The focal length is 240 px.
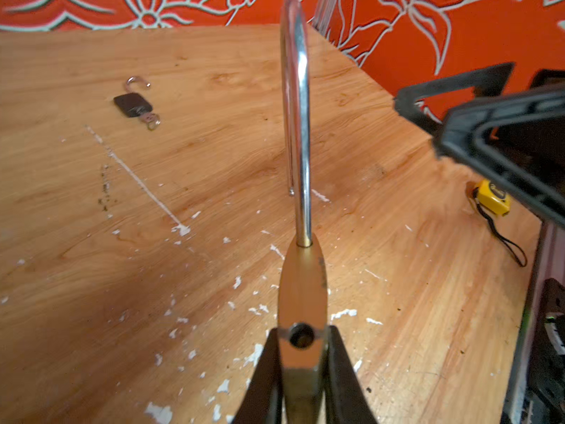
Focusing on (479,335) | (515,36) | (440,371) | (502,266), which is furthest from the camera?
(515,36)

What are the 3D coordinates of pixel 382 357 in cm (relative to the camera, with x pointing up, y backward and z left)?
(-13.7, -23.7, -10.2)

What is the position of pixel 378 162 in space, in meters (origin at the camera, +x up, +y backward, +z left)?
(0.082, -0.400, -0.168)

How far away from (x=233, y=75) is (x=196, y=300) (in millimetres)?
358

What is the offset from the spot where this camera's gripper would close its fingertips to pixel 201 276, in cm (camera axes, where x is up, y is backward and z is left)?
(-1.0, -14.3, 8.4)

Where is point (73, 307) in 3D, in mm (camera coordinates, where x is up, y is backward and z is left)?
(-70, -205, 165)

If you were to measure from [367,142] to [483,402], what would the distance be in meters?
0.360

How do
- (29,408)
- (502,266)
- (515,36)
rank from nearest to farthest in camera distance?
(29,408), (502,266), (515,36)

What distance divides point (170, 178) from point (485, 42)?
0.632 m

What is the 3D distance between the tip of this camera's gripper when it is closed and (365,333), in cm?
18.4

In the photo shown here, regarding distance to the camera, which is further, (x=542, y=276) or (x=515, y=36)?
(x=515, y=36)

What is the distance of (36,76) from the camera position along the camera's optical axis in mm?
312

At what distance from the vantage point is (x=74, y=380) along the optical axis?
0.604ft

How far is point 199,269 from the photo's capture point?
24.1 centimetres

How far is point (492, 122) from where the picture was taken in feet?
0.282

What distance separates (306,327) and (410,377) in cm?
23.7

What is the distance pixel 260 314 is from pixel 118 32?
0.468m

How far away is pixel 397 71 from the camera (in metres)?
0.589

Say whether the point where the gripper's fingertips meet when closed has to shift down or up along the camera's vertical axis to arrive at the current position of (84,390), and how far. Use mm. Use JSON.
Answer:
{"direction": "down", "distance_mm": 69}

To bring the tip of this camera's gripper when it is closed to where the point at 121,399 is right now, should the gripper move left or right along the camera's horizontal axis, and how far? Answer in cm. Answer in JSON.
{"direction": "left", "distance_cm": 12.1}

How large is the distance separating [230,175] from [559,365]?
18.28 inches

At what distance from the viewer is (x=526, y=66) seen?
1.349ft

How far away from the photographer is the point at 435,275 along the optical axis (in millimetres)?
305

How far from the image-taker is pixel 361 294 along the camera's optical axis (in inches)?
10.51

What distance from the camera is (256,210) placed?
29.1 centimetres

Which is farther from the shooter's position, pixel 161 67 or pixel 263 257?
pixel 161 67

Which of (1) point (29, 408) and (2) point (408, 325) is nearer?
(1) point (29, 408)
